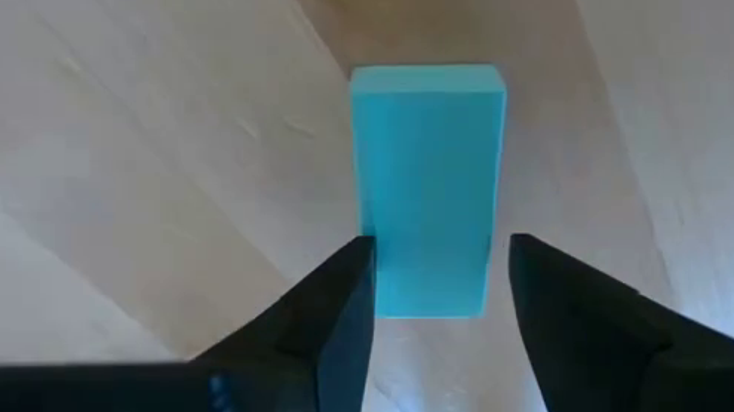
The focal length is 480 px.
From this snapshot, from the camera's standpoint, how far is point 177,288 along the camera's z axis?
0.453 feet

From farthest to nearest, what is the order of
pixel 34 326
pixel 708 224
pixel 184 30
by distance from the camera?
pixel 34 326 → pixel 708 224 → pixel 184 30

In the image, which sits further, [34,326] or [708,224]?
[34,326]

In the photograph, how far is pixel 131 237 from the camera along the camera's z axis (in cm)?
12.9

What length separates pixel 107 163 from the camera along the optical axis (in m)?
0.116

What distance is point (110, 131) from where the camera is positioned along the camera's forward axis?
111 mm

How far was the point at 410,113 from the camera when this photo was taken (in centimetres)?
9.1

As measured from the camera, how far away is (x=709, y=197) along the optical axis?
4.48 inches

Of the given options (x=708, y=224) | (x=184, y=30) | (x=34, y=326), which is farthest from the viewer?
(x=34, y=326)

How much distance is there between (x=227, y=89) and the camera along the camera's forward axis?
104 millimetres

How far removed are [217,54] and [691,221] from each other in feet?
0.396

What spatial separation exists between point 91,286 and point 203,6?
88 mm

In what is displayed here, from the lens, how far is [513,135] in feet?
0.351

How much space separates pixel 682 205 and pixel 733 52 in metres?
0.039

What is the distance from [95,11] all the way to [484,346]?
0.131 meters

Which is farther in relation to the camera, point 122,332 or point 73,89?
point 122,332

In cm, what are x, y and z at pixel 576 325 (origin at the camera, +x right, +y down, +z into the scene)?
(3.3, 1.9, 7.5)

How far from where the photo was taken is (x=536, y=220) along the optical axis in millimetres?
120

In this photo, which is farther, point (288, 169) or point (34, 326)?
point (34, 326)

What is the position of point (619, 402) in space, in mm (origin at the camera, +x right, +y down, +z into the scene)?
(34, 27, 64)

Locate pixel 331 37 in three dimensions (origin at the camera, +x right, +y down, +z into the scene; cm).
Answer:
(-0.7, -3.4, 9.7)

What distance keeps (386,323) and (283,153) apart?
6.1 cm

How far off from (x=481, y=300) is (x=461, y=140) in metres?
0.043
